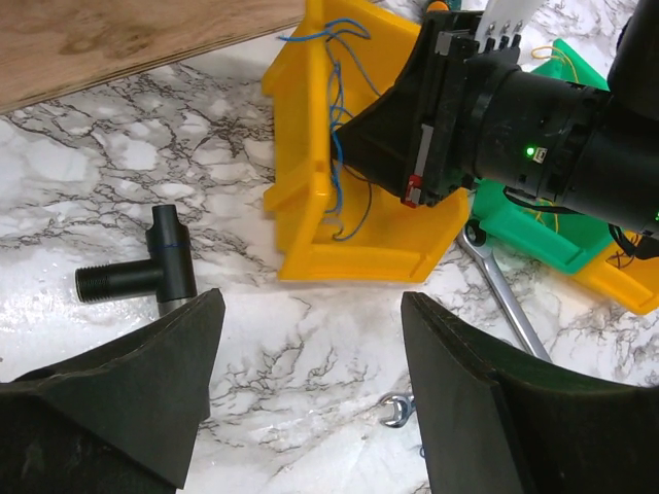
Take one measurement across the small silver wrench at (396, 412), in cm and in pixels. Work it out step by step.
Physical size ≈ 2.5 cm
Edge pixels: (396, 393), (396, 427)
Size in the image = 427 - 393 = 34 px
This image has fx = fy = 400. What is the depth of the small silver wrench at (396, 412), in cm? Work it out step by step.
Distance from the camera = focal length × physical size / size in the image = 400 × 2.5 / 34 = 29.4 cm
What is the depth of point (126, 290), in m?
0.231
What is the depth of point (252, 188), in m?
0.292
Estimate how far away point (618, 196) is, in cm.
17.2
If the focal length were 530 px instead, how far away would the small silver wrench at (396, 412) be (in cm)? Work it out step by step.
Distance from the camera = focal length × physical size / size in the image = 530 × 2.5 / 34 = 39.0 cm
